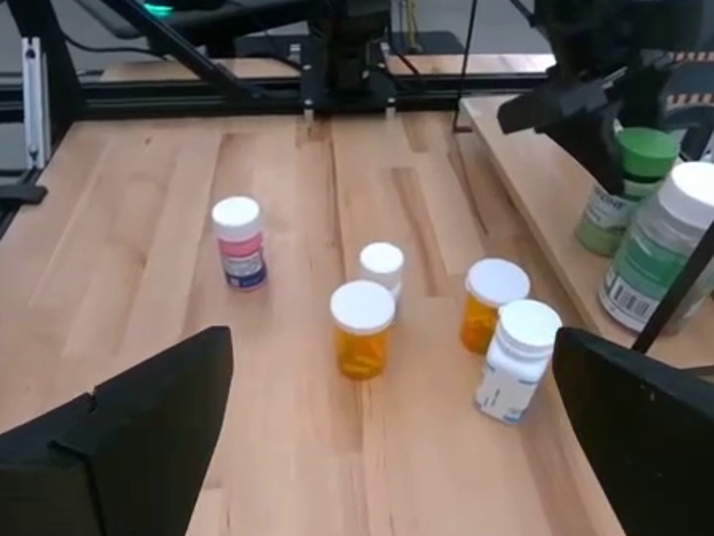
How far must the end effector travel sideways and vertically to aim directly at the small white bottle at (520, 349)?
9.6cm to the right; 11.3cm down.
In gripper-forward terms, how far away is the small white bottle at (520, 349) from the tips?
19.1cm.
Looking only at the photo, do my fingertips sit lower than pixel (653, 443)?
No.
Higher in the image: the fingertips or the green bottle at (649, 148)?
The green bottle at (649, 148).
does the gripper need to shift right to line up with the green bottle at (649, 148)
Yes.
